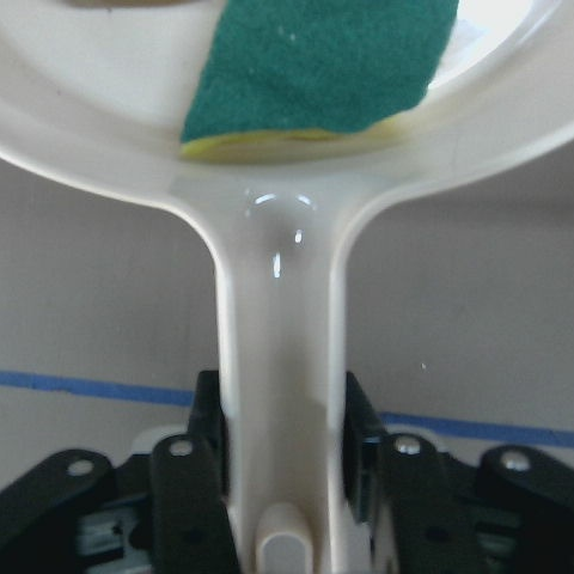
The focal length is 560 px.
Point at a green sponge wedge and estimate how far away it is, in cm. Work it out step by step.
Position in the image: (298, 68)
Edge pixels: (200, 78), (431, 78)
Size in the image = 431 - 200 = 231 px
True size ≈ 7.1 cm
Depth = focal length × true size / size in the image = 560 × 7.1 / 231 = 17.2 cm
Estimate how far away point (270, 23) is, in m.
0.17
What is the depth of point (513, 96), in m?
0.15
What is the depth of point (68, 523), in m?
0.10
